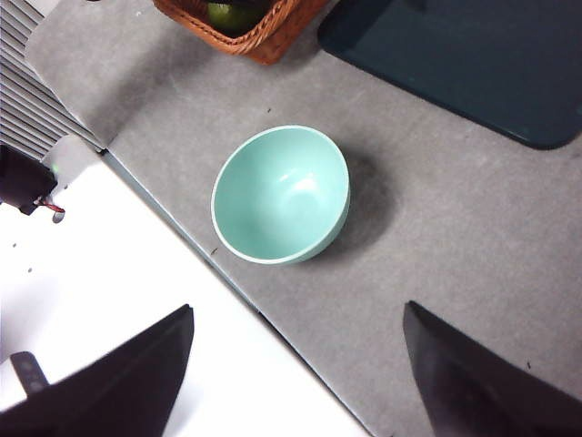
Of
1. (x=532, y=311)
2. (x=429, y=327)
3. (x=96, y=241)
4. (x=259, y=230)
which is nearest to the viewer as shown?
(x=429, y=327)

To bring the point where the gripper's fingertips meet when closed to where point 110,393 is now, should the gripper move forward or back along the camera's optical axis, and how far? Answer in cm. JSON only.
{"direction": "back", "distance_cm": 4.5}

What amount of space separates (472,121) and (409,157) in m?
0.059

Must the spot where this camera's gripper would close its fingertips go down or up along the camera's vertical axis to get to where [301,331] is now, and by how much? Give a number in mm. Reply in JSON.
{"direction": "down", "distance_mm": 65}

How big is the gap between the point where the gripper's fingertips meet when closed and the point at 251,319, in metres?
0.247

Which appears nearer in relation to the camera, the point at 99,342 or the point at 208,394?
the point at 208,394

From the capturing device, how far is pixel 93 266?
445 millimetres

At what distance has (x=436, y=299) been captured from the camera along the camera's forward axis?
1.019ft

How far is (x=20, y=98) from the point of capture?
51.22 inches

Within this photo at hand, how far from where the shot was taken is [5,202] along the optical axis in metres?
0.491

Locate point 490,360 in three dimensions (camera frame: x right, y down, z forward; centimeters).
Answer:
(4.0, 3.0, 8.6)

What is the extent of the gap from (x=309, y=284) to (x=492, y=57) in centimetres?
25.3

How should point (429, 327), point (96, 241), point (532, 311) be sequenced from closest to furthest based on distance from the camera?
point (429, 327), point (532, 311), point (96, 241)

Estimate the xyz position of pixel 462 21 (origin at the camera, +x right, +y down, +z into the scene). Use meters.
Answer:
(0.153, -0.182, 0.383)

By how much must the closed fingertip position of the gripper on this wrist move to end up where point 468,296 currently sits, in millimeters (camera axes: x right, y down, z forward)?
(125, 29, 180)

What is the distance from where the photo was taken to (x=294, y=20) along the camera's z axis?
0.429 m

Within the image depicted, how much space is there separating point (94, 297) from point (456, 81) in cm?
41.1

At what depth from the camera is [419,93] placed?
14.69 inches

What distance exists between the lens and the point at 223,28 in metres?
0.451

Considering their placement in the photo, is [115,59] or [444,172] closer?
[444,172]

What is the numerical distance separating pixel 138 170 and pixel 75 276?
0.439ft

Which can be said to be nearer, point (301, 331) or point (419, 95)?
point (301, 331)

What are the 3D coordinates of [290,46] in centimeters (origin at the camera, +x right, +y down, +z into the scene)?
(-0.9, -18.9, 45.6)

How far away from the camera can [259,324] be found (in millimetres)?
355

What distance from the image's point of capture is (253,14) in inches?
17.56

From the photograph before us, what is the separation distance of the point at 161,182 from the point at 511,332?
1.194ft

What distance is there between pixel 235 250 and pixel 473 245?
0.599 feet
